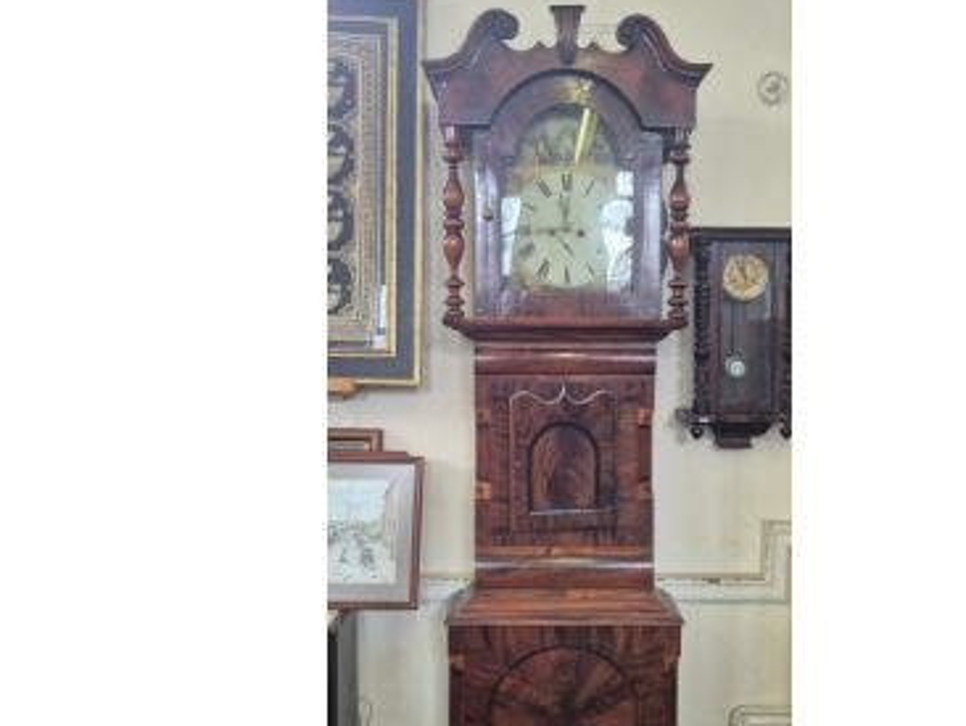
More than 2.1 feet wide: is that true of the clock door glass @ (x=566, y=207)?
no
Ignore everything else; how wide is the roman numeral dial @ (x=560, y=231)?
Probably around 1 foot.
Can you tell how far the roman numeral dial @ (x=560, y=231) is from the camera?
Estimated at 9 feet.
